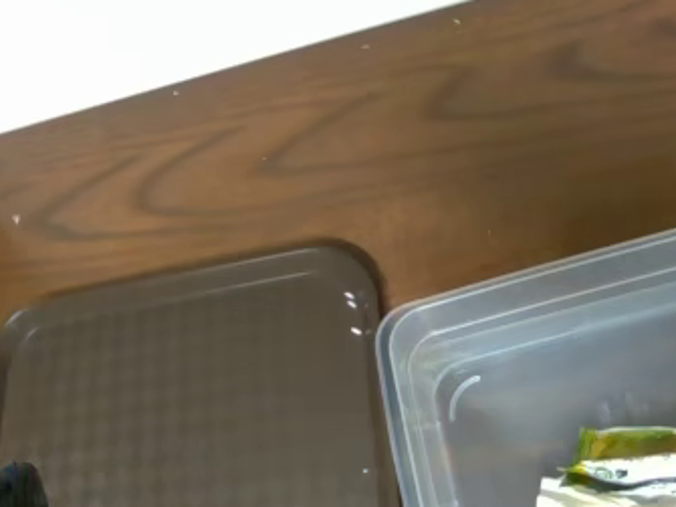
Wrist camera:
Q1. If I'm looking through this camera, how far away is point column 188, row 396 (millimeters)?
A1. 440 mm.

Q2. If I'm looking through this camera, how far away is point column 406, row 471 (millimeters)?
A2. 316 mm.

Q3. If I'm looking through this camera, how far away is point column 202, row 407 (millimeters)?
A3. 434 mm.

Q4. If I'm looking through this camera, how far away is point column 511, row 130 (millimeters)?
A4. 452 mm.

